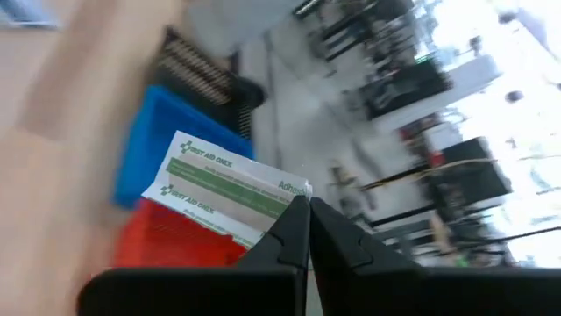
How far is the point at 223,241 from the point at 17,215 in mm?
184

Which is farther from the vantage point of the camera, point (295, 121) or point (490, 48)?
point (490, 48)

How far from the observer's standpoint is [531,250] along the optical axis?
2.90m

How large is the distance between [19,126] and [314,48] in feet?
14.99

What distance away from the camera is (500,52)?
3578 mm

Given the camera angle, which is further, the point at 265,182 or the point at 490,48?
the point at 490,48

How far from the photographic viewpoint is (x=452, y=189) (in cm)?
284.1

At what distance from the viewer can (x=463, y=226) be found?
2813 millimetres

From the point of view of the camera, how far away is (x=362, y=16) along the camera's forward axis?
167.22 inches

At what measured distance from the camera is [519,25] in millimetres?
3485

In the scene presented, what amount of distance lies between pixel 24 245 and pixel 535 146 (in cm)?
437.6

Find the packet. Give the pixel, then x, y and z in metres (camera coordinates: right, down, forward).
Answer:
(233, 197), at (-0.018, 0.015, 0.106)

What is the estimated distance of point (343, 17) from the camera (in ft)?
14.29

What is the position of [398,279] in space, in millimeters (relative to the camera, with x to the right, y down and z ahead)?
(17, 17, 40)

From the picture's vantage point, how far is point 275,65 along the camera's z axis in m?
3.06

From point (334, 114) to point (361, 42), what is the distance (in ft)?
4.07

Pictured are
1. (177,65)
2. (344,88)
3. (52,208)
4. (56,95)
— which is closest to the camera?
(52,208)

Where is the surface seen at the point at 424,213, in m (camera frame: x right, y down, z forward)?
(1.520, 0.585, 3.005)
